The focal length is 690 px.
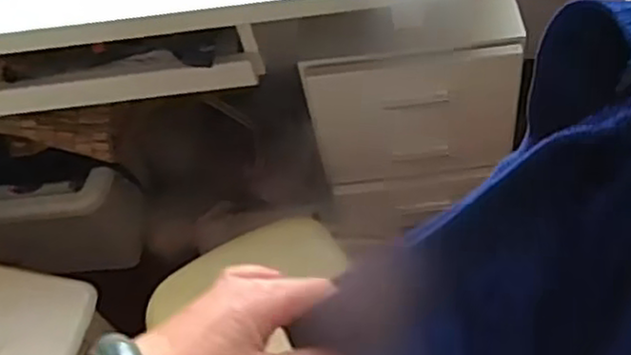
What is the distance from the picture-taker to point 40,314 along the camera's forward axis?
141.1 centimetres

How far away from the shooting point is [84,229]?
139.6 cm

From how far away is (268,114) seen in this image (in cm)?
147.7

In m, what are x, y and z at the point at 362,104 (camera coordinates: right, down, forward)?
(0.083, -0.129, 1.193)

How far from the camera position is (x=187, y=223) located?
5.339ft

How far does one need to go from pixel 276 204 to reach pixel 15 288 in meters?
0.500

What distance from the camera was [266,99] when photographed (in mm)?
1471

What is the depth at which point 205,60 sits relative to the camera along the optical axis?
39.42 inches

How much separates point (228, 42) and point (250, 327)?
73.0 cm

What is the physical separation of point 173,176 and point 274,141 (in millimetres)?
261

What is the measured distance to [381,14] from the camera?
110.3 centimetres

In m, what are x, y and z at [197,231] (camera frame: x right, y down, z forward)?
(-0.245, 0.108, 1.561)

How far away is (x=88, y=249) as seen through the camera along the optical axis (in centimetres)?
141.4

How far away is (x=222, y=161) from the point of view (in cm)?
154.0

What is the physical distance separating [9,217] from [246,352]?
43.60 inches

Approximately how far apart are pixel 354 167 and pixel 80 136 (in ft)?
1.619

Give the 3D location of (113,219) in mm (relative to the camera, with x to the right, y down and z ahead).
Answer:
(-389, 74, 1448)
